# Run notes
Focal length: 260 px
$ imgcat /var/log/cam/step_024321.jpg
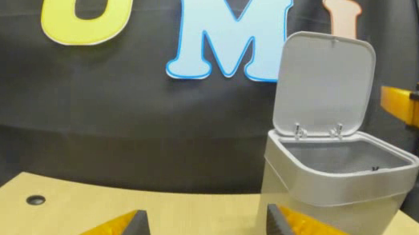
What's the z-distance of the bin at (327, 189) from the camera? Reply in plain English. 28.5 centimeters from the camera.
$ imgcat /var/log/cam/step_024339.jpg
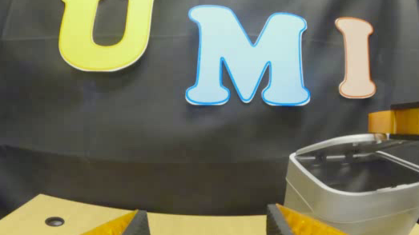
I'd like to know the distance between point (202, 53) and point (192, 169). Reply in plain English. About 39.8 centimeters, straight-line.
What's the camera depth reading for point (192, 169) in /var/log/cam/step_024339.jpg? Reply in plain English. Approximately 77.0 centimeters.
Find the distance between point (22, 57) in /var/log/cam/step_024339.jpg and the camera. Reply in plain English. Roughly 67.6 centimeters from the viewpoint.
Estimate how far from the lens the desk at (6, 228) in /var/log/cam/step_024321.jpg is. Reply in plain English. It's 43.1 centimeters away.
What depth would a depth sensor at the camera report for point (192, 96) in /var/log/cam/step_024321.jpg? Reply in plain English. The camera is 74.3 centimeters from point (192, 96) in /var/log/cam/step_024321.jpg.
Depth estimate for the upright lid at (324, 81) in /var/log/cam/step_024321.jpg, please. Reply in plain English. Around 47.0 centimeters.
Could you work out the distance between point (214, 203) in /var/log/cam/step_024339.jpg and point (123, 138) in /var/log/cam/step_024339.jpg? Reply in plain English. Approximately 37.1 centimeters.
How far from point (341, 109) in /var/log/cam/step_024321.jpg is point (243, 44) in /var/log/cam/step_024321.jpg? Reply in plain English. Estimated: 37.3 centimeters.
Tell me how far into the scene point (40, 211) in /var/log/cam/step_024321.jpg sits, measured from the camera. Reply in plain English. Maybe 55.3 centimeters.
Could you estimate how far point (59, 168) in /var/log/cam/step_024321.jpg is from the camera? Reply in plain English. Estimated at 73.4 centimeters.
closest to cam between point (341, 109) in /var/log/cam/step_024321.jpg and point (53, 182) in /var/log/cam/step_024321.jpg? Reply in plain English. Going with point (341, 109) in /var/log/cam/step_024321.jpg.
